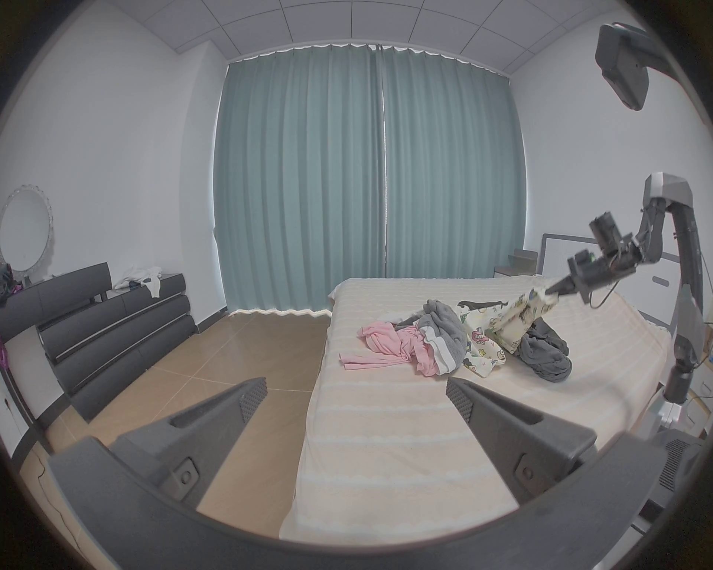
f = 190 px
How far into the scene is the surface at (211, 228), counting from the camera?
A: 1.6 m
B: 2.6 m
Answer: A
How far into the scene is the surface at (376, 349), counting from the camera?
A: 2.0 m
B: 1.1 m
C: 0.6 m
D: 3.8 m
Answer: C
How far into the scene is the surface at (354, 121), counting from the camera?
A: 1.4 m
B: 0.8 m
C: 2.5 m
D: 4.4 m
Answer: A
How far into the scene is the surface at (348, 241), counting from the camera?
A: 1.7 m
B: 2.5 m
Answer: A
